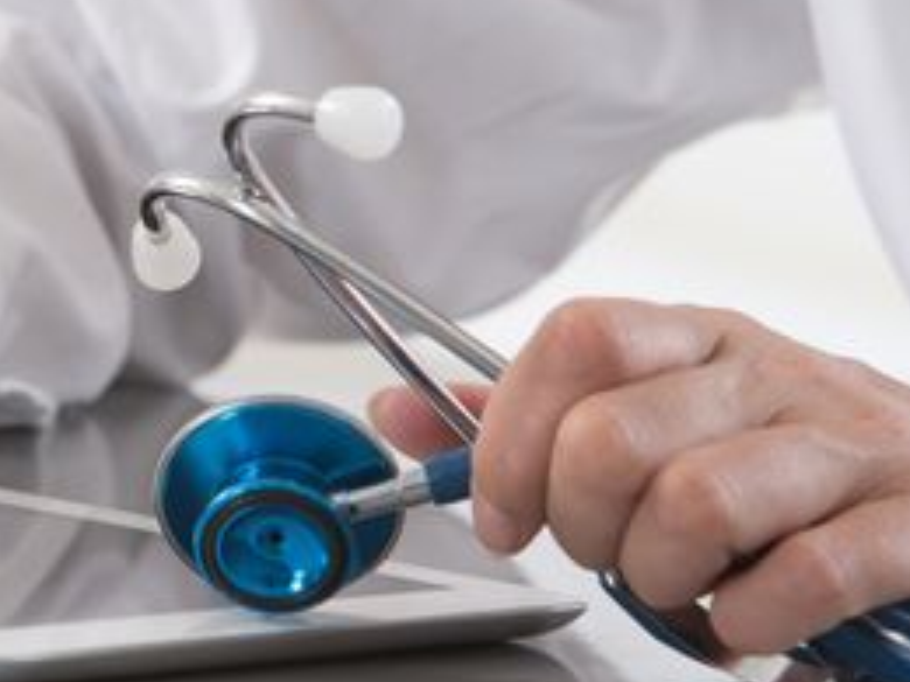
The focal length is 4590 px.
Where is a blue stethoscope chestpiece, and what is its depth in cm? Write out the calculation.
Pixel: (274, 501)
Edges: (159, 473), (397, 529)
Span in the image = √((397 - 159)² + (529 - 473)²) = 244 px
Actual span ≈ 4.5 cm
Depth = focal length · actual span / span in the image = 4590 · 4.5 / 244 = 84.7 cm
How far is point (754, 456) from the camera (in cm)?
81.6
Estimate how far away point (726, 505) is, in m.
0.807
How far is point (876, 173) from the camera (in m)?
1.215
